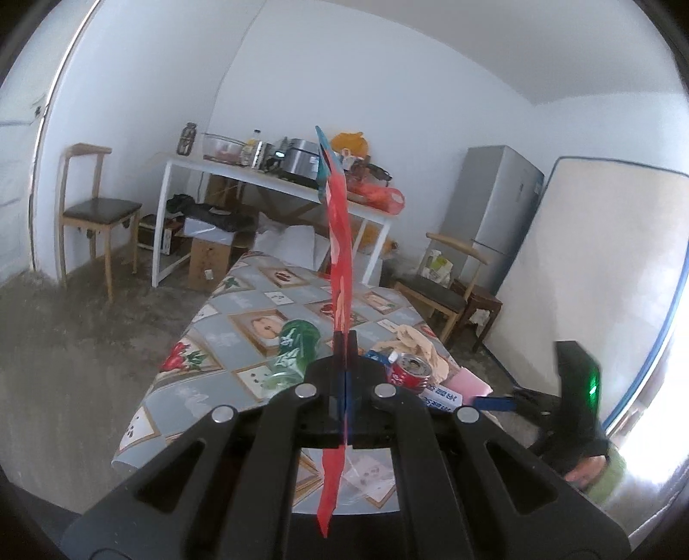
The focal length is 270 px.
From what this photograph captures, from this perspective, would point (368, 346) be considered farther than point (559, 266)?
No

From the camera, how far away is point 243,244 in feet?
4.649

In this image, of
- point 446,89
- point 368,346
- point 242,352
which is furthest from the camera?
point 446,89

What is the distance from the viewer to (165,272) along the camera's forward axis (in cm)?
132.7

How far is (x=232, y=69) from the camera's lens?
6.059 feet

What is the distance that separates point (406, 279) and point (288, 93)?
6.508ft

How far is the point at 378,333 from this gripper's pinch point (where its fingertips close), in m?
0.520

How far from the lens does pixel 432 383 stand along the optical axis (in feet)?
1.387

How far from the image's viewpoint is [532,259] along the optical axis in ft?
5.699

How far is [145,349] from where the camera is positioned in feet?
2.660

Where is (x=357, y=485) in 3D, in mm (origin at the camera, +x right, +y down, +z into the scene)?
(13, 244, 234)

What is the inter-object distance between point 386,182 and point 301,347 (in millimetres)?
2183

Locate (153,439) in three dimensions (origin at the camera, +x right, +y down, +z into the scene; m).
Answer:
(-0.208, 0.179, 0.186)

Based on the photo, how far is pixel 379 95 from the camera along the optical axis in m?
2.074

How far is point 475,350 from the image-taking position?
1.798 meters

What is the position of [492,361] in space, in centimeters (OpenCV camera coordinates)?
(114.0, 67.5, 175.2)

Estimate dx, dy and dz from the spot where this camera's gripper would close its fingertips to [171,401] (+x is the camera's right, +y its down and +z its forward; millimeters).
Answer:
(-214, 122, 115)

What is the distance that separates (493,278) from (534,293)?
537mm

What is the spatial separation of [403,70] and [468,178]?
126.8 cm

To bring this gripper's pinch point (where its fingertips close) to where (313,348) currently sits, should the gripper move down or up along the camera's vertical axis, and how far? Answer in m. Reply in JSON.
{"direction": "down", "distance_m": 0.075}

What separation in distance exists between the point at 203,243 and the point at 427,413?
1.470 m

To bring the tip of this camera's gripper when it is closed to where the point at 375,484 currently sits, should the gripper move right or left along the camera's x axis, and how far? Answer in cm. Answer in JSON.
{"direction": "right", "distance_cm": 3.5}

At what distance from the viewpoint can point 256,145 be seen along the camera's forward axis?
48.23 inches

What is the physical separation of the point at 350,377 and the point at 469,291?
1628mm

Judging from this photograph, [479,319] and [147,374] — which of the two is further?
[479,319]

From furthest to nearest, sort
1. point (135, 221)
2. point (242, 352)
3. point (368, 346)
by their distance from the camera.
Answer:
point (135, 221) → point (368, 346) → point (242, 352)
